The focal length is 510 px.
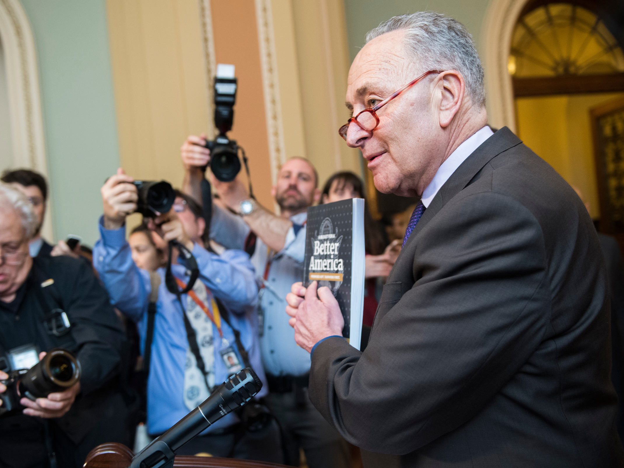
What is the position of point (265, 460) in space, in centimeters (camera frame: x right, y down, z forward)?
(-18, 87, 194)

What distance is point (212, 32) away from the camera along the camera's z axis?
3684 millimetres

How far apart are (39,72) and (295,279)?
2.72 m

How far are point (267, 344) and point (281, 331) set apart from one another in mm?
97

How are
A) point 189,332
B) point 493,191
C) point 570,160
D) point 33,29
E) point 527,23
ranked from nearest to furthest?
point 493,191 < point 189,332 < point 33,29 < point 527,23 < point 570,160

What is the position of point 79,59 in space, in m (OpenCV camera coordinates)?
(-1.71, -1.29, 3.73)

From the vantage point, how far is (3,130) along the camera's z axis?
3.82m

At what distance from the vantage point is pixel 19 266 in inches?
67.8

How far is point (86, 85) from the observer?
373 cm

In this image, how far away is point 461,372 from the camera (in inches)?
29.9

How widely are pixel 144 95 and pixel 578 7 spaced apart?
452 cm

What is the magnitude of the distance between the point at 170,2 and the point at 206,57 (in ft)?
1.57

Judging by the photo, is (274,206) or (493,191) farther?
(274,206)

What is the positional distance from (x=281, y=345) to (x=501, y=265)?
61.5 inches

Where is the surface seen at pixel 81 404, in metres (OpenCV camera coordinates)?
(-0.79, 0.59, 1.74)

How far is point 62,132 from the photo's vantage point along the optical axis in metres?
3.68

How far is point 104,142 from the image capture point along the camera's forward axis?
374 cm

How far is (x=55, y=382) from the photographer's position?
144 centimetres

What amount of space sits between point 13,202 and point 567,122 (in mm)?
7758

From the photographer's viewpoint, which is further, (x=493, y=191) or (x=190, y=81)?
(x=190, y=81)

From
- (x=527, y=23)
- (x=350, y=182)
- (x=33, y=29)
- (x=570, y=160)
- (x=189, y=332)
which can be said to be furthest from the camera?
(x=570, y=160)

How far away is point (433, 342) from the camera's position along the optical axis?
0.77 m

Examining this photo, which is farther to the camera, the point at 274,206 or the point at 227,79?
the point at 274,206
